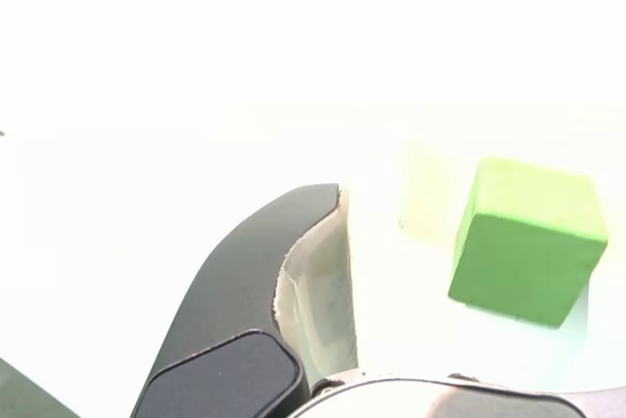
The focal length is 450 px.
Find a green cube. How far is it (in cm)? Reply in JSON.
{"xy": [528, 239], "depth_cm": 14.2}
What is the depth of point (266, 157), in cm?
20.0
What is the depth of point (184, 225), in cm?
24.1
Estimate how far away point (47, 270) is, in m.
0.302
